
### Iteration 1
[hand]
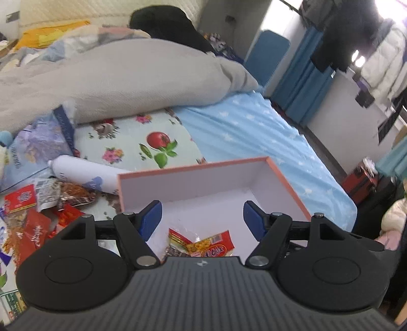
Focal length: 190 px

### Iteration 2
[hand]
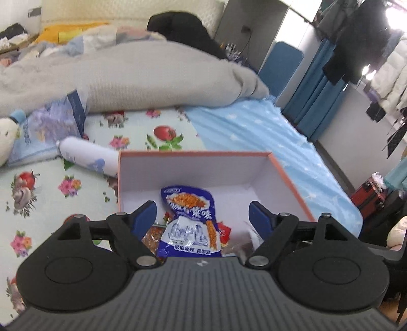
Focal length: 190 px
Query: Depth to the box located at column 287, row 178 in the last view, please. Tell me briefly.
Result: Close to 15.1 inches.
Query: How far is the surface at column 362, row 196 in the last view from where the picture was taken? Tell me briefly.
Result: Estimated at 45.8 inches.
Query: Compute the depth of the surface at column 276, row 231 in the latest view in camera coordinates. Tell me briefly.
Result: Depth: 3.2 inches.
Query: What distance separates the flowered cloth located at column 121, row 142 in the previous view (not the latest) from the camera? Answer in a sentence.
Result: It's roughly 19.0 inches from the lens.
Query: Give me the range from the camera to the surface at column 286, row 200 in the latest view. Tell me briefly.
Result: 15.1 inches or so.
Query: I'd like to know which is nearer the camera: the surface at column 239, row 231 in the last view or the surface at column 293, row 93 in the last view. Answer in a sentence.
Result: The surface at column 239, row 231 in the last view is nearer the lens.
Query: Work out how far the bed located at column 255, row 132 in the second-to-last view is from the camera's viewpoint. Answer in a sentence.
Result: It's about 27.8 inches away.
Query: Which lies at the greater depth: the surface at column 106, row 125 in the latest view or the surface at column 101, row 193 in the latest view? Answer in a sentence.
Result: That's the surface at column 106, row 125 in the latest view.
